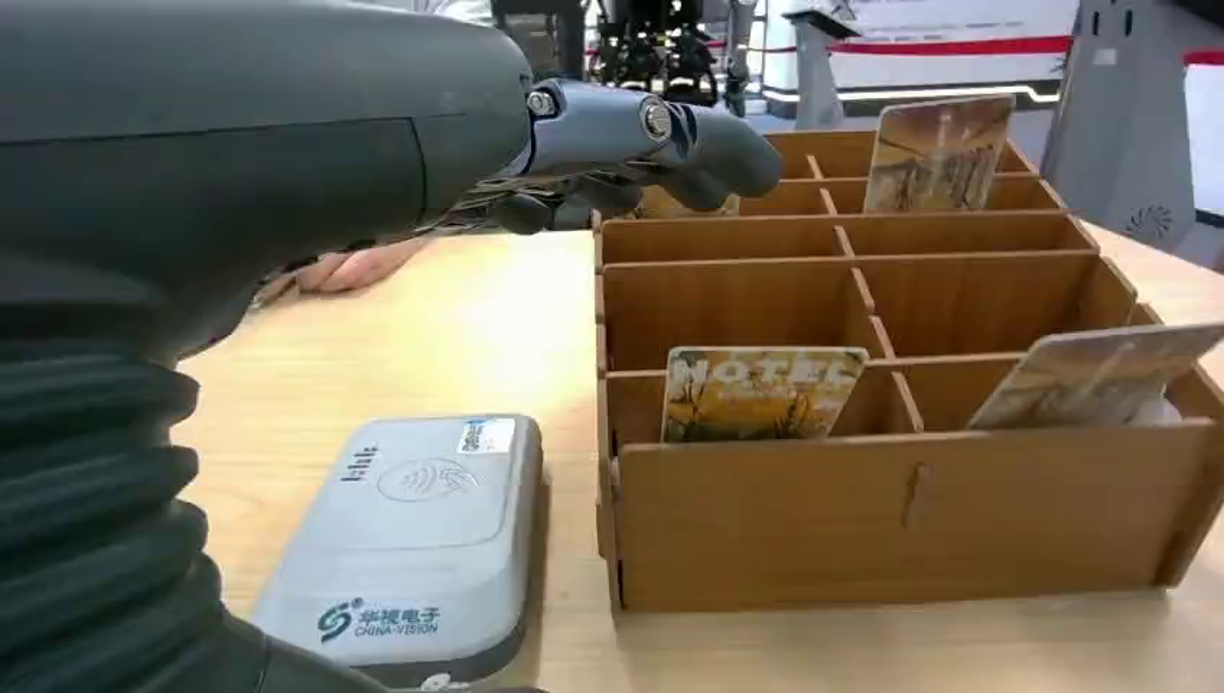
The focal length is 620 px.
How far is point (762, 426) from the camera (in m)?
0.191
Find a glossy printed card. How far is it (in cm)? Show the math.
Position in the image: (764, 394)
Edge pixels: (664, 394), (850, 394)
Span in the image = 850 - 664 = 186 px
Actual span ≈ 5.3 cm
Distance = focal length · actual span / span in the image = 620 · 5.3 / 186 = 17.7 cm
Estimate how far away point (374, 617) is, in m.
0.182
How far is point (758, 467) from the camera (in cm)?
18.6
